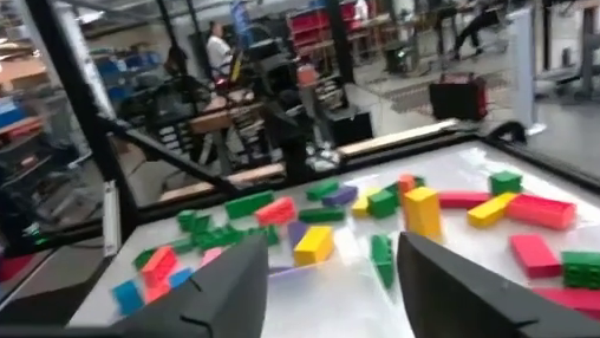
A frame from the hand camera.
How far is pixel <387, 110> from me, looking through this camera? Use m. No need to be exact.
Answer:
4.1
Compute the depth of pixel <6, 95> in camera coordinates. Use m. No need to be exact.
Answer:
3.8
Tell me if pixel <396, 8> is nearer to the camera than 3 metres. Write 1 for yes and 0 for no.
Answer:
0
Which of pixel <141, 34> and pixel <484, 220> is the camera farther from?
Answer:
pixel <141, 34>
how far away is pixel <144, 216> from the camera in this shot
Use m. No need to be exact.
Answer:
0.8
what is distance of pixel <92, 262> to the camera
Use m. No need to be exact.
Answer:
0.7
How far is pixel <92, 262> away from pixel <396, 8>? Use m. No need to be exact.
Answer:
4.7
